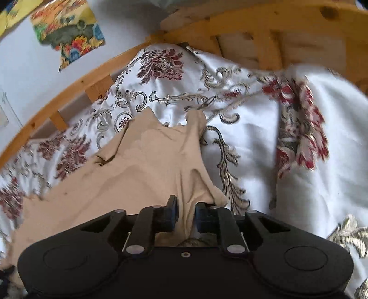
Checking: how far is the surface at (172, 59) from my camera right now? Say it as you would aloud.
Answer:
four hundred forty-eight millimetres
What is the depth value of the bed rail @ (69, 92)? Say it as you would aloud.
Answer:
five hundred twenty-four millimetres
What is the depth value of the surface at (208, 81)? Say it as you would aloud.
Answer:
three hundred seventy-eight millimetres
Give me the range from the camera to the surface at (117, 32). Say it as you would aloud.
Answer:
five hundred forty-four millimetres
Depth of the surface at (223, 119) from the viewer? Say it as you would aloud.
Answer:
two hundred fifteen millimetres
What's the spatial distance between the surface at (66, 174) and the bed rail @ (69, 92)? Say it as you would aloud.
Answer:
three hundred fifty-five millimetres
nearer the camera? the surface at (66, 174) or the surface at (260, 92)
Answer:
the surface at (260, 92)
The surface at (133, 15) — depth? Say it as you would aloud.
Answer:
five hundred twenty-nine millimetres
